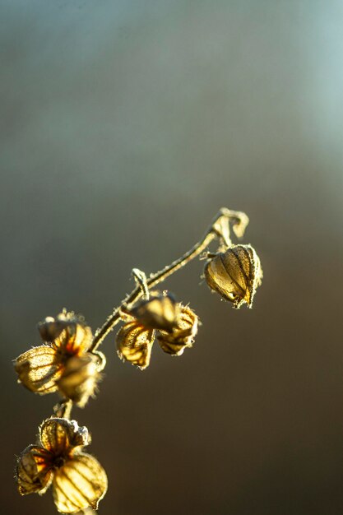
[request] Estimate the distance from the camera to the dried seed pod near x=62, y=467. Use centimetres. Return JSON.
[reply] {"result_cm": 10.9}
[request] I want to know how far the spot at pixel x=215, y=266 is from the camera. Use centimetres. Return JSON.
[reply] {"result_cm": 12.0}
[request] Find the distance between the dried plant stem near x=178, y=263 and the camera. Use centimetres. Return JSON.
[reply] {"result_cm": 11.0}
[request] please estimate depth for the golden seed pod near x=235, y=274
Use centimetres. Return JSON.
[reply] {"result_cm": 11.8}
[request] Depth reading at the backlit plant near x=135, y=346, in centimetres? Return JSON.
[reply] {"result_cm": 10.6}
